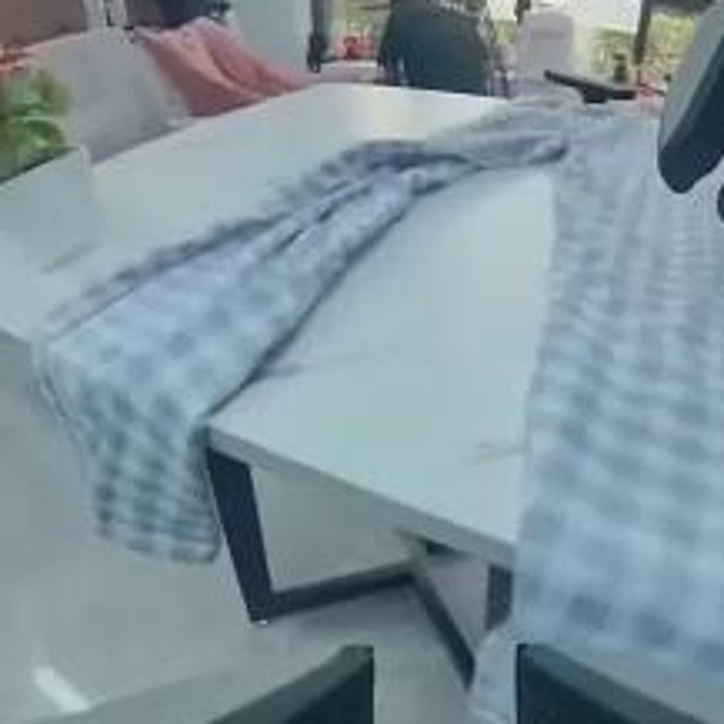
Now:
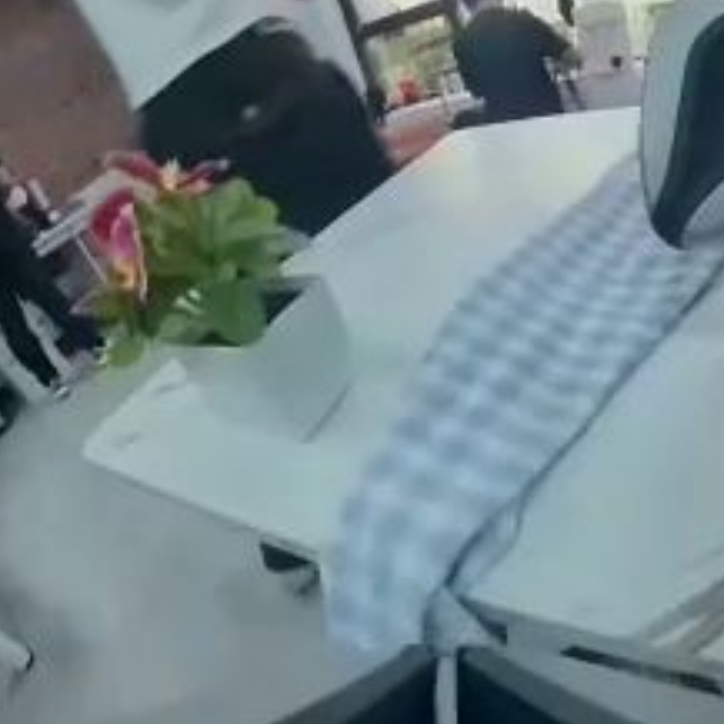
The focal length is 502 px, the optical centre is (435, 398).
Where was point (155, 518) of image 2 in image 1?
out of view
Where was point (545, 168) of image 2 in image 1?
[364, 125]
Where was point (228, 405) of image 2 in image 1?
[1, 238]
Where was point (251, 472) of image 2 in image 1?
[2, 289]
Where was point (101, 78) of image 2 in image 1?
out of view
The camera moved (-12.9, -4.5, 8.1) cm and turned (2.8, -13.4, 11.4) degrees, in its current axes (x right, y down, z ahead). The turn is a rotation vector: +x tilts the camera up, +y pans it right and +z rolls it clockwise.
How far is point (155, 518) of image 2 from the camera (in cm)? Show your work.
Match in image 1: out of view, so can't triangulate
Estimated depth ≈ 142.3 cm
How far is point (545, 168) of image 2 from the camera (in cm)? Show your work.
Match in image 1: (364, 125)
Lens distortion: too large to triangulate
Estimated depth ≈ 49.5 cm
